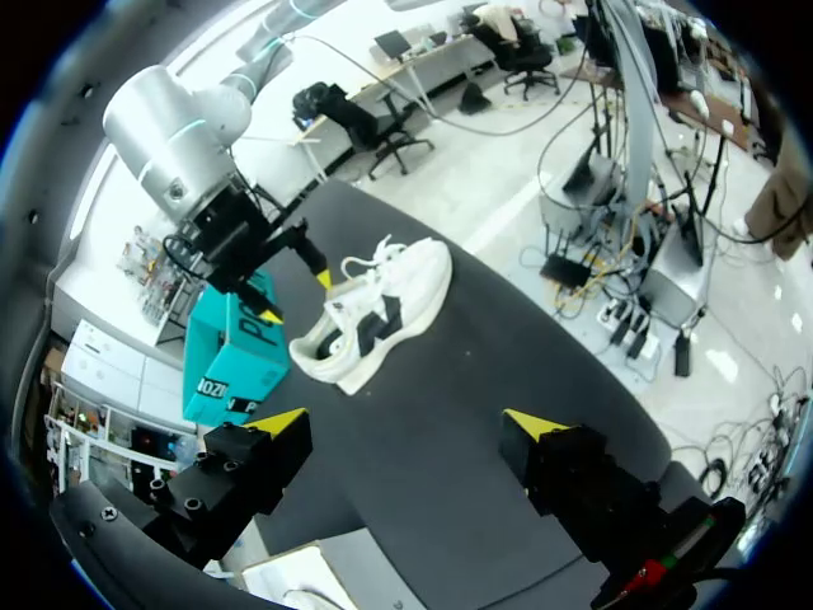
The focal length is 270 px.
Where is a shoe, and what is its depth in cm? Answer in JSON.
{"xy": [385, 305], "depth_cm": 37.3}
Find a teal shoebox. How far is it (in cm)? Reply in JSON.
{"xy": [235, 352], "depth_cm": 42.1}
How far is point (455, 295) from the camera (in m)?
0.408
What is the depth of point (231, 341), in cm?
41.3
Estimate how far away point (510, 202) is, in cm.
141.3
